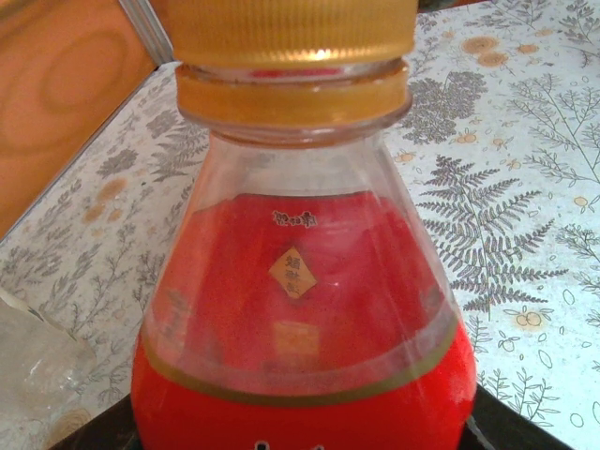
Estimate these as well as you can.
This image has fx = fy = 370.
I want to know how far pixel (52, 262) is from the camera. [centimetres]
39.7 centimetres
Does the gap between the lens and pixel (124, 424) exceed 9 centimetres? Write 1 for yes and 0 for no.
0
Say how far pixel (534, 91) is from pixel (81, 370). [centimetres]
48.1 centimetres
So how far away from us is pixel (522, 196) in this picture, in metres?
0.281 metres
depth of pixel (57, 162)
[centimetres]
57.0 centimetres
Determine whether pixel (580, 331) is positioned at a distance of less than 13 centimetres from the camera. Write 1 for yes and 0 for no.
0
